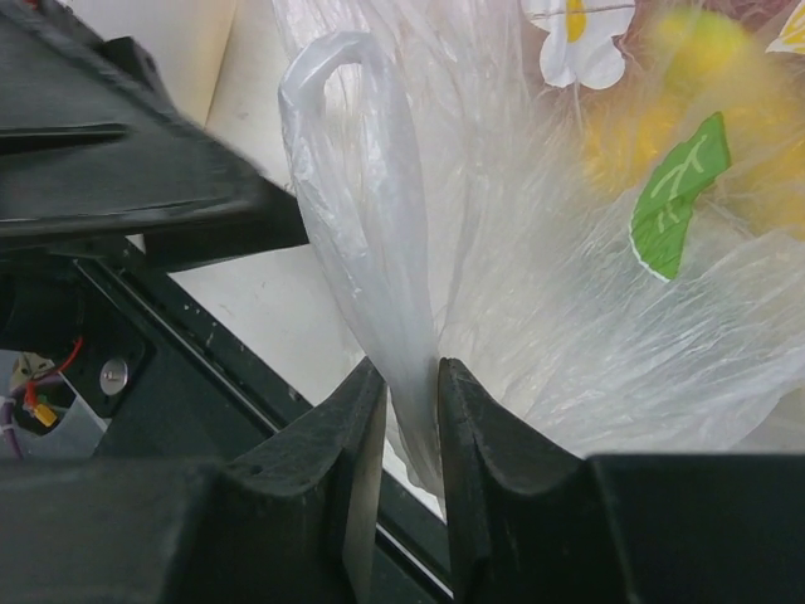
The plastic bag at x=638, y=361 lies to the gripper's right.
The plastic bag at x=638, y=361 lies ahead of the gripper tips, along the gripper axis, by 0.070 meters.
